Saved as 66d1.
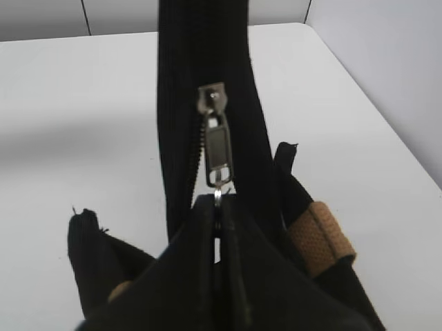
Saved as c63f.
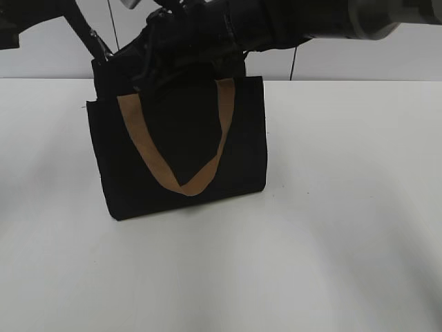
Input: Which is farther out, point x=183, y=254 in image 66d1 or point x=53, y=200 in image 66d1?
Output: point x=53, y=200 in image 66d1
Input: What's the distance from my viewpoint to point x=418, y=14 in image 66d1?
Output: 16.2 inches
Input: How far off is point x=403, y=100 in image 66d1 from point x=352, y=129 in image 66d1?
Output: 3.0 inches
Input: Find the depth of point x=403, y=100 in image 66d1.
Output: 17.9 inches
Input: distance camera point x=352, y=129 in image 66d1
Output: 17.8 inches
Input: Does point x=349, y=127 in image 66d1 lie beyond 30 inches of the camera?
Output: no
